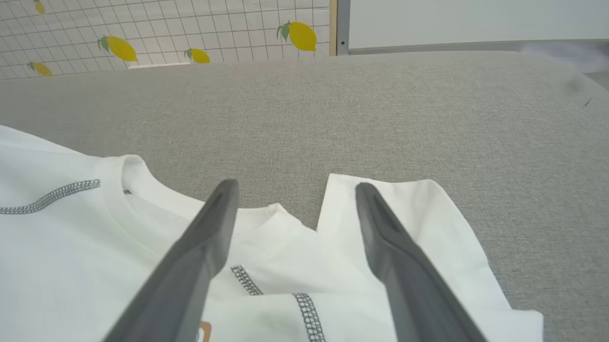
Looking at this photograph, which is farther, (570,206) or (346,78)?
(346,78)

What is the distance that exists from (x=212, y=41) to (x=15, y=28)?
64.7cm

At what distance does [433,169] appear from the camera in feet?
0.852

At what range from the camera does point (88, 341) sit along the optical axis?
154 mm

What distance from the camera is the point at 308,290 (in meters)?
0.166

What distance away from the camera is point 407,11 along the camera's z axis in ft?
3.178

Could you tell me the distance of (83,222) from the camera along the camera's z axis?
0.195 meters

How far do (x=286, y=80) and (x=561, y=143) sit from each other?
0.293 metres

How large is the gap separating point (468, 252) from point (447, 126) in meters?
0.145

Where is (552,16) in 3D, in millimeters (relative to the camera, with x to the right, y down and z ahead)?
(818, -509, 978)

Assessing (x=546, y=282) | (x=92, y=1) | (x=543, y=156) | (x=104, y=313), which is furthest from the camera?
(x=92, y=1)

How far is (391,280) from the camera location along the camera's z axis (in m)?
0.077

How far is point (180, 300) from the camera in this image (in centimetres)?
6.5

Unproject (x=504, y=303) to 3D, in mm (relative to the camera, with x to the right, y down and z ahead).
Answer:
(122, 81, 187)

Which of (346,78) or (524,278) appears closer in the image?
(524,278)

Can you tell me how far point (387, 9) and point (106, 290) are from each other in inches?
41.95

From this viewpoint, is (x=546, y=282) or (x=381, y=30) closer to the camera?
(x=546, y=282)

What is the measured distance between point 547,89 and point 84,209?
47.7cm

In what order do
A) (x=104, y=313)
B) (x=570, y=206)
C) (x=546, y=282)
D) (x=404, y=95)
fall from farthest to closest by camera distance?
(x=404, y=95) > (x=570, y=206) > (x=546, y=282) > (x=104, y=313)

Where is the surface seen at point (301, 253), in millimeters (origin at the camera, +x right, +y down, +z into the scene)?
(-2, 49, 179)

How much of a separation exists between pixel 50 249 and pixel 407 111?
0.328 m

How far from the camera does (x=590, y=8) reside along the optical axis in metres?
0.956

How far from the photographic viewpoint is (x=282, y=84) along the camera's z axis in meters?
0.371
